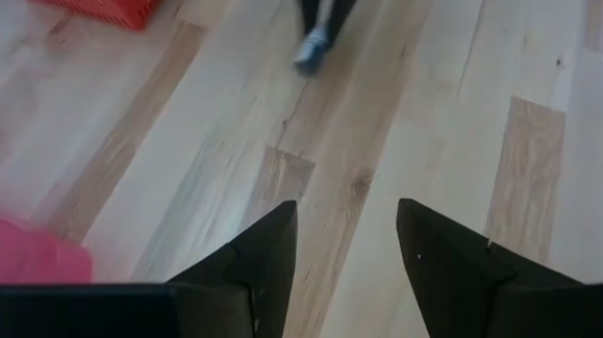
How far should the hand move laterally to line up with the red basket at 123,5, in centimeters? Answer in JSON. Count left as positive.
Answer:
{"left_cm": 16.7}
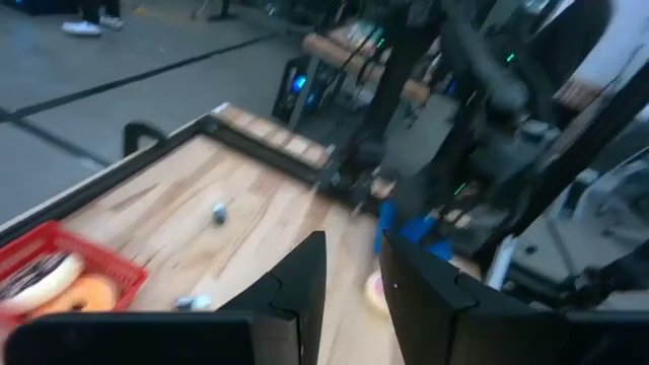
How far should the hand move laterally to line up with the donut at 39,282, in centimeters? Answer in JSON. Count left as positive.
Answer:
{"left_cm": 32.7}
